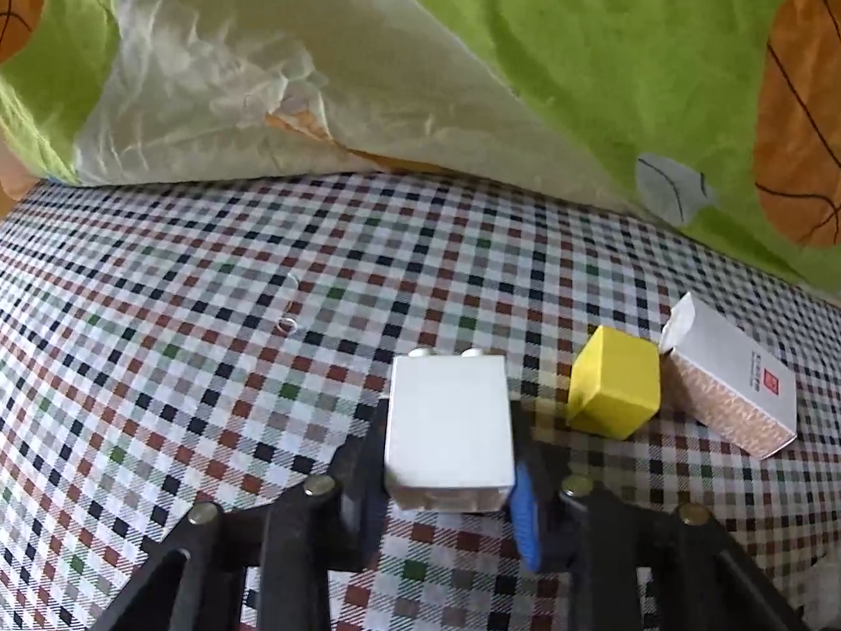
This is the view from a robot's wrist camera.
Quick one: depth of the checked cloth?
Answer:
about 5 inches
Can you tell me which is farther away, the yellow cube or the white plug block?
Answer:
the yellow cube
What's the distance to the white box from the camera position?
Answer:
about 5 inches
